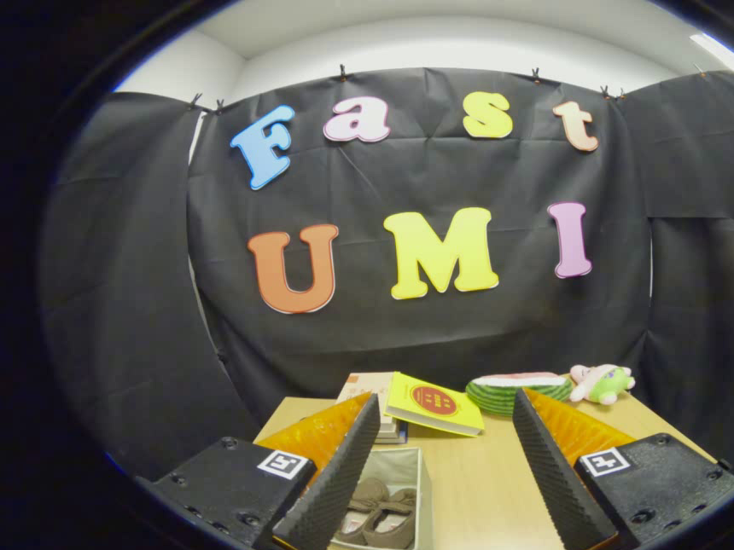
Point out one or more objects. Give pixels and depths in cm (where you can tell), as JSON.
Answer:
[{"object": "wooden counter", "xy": [480, 492]}, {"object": "yellow book", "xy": [436, 403], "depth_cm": 61.5}, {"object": "small plush toy", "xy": [602, 383], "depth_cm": 48.2}, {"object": "storage box", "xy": [412, 466], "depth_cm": 37.2}, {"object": "watermelon-slice toy", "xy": [491, 396], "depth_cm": 59.0}]

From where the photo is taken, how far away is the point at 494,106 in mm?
707

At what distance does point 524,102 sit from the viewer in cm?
68.7

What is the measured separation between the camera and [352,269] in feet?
2.83

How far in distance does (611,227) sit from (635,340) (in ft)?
1.90

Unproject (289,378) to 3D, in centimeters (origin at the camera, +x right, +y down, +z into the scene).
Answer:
(-31.4, 42.7, 93.7)

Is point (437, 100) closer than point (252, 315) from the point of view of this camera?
Yes

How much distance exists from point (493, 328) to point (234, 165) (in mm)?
1154

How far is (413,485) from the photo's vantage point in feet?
1.24

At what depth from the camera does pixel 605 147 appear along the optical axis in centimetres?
62.8

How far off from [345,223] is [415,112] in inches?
19.36

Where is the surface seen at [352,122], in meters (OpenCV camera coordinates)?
(-0.090, -0.590, 0.803)

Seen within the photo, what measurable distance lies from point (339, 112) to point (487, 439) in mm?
1235

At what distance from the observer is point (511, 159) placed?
2.421 ft

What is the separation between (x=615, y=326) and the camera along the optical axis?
0.71 metres

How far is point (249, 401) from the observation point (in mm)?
996

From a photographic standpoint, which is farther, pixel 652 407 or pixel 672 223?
pixel 652 407
